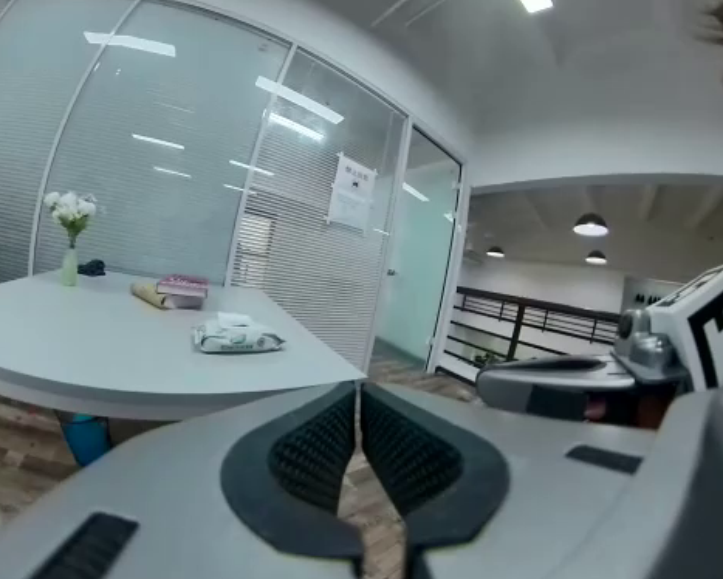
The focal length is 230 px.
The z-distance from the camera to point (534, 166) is 6.2 ft.
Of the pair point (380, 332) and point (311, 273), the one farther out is point (380, 332).
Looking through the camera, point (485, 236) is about 12.2 ft away.
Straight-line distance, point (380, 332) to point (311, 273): 2.9 ft.
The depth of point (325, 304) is 5.2 ft.
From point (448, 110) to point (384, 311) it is 7.4 ft.
